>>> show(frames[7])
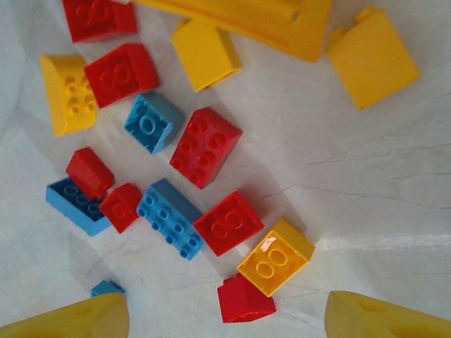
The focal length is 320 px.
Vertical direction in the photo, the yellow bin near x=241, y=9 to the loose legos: down.
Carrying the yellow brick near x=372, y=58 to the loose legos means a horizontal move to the left in the frame.
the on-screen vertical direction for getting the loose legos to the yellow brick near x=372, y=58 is up
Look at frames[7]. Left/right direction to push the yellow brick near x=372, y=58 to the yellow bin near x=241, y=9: left.
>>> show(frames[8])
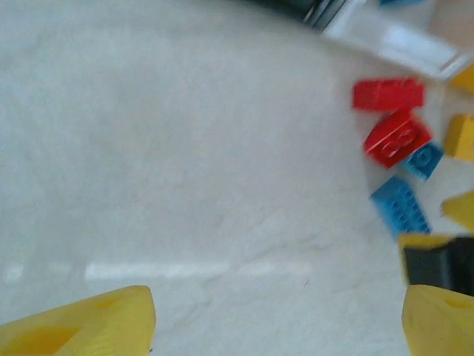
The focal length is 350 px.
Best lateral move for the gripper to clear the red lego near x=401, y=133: left.
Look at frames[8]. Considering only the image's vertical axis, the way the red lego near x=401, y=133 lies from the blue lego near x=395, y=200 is up.
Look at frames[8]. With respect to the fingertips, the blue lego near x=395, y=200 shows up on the right side of the frame.
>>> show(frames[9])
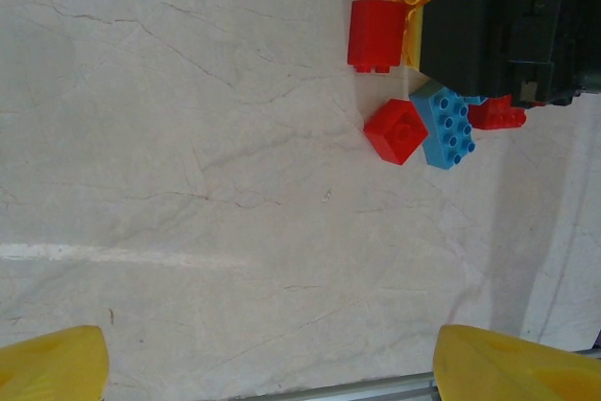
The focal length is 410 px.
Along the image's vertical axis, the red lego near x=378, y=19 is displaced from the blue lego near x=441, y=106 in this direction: up.
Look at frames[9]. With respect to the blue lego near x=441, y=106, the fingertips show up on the left side of the frame.
